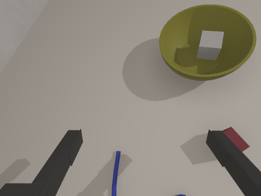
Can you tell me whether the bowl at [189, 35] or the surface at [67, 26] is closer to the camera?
The closer one is the bowl at [189, 35].

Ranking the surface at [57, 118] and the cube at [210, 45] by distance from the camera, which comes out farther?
That would be the surface at [57, 118].

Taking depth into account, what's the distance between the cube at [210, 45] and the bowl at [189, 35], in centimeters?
The distance is about 4.8 cm.

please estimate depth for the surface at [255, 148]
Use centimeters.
It's about 16.7 cm away.

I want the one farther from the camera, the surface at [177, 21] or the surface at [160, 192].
It would be the surface at [177, 21].

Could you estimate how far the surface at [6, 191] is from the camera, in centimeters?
Roughly 7.1 cm.

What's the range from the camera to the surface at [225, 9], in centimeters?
Its depth is about 19.0 cm.

